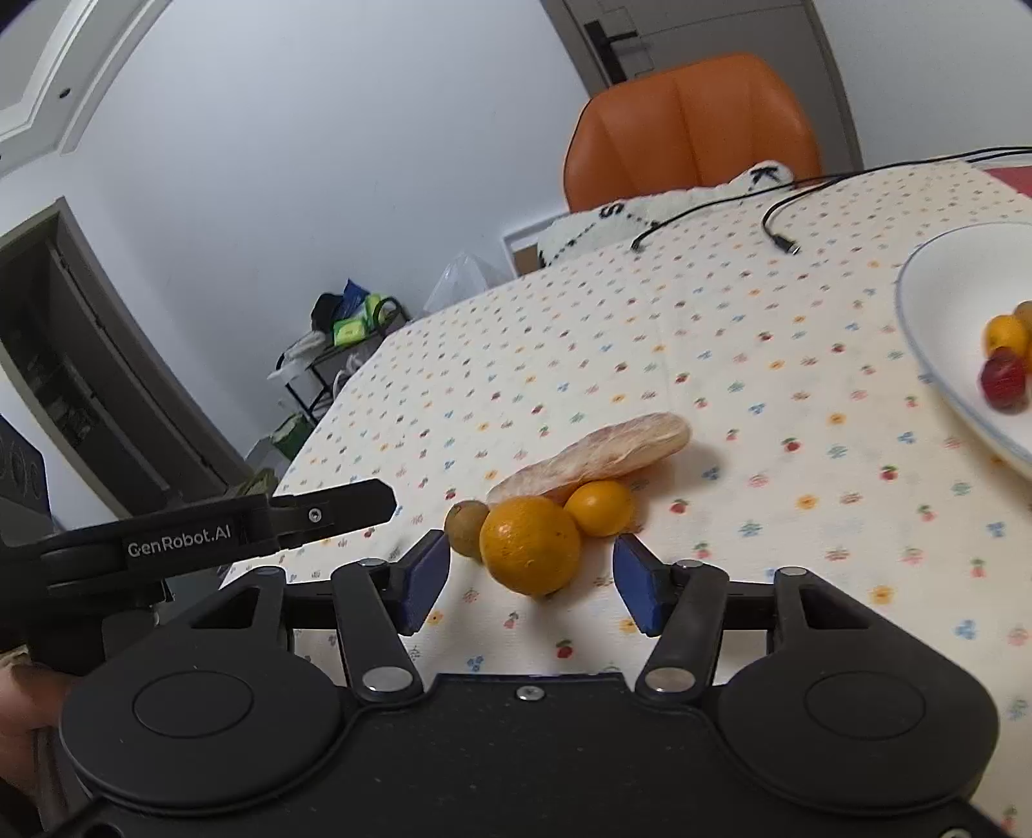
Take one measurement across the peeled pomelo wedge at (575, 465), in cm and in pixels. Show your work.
Actual size ≈ 9.3 cm
Opposite edges: (483, 501), (688, 422)
Size in pixels = √((688 − 483)² + (501 − 422)²) = 220 px
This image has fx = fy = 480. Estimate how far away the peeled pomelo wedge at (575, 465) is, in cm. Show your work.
Depth = focal length × actual size / size in pixels = 480 × 9.3 / 220 = 20.3 cm
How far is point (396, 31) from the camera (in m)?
1.19
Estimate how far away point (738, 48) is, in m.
1.09
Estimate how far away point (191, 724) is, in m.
0.04
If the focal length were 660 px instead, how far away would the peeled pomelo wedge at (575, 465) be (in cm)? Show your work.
Depth = focal length × actual size / size in pixels = 660 × 9.3 / 220 = 27.9 cm
